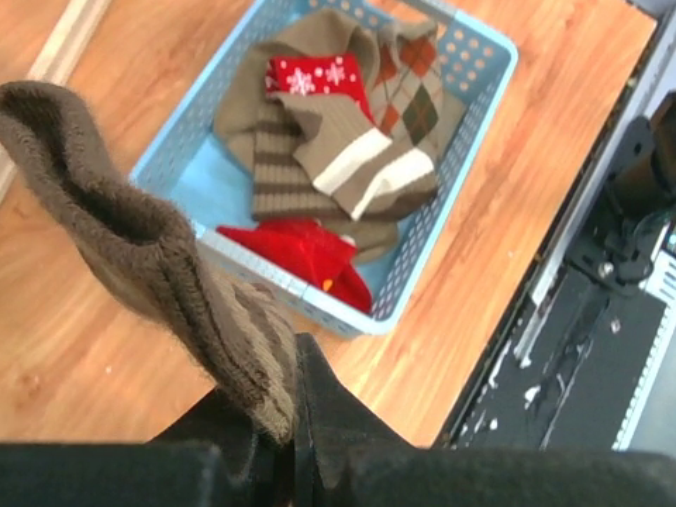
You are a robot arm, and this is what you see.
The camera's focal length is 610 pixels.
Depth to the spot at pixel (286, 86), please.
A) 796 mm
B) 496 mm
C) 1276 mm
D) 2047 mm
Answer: B
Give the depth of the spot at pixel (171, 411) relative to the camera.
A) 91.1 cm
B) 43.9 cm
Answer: B
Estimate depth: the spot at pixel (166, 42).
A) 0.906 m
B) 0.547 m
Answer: B
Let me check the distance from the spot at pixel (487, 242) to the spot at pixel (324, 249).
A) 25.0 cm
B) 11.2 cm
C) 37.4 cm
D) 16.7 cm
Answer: D
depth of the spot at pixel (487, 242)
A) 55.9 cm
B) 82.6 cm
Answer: A
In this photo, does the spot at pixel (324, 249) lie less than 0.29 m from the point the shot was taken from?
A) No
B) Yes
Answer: A
